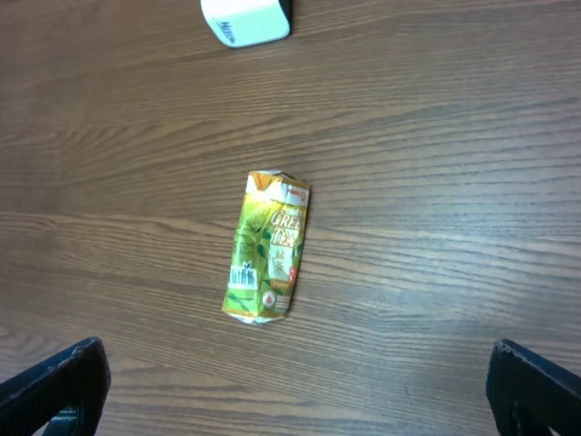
The TCP, moving up or down in the tool frame to center on the white barcode scanner, needs to go 8.6 centimeters up.
Along where the gripper points, the separation between its tips and the green packet is 25.2 centimeters.
Compared with the fingertips, the green packet sits off to the side by 2.2 centimeters left.
To line the gripper up with the white barcode scanner, it needs to move 5.6 centimeters left.
Measured from the camera, the white barcode scanner is 42.5 centimeters away.
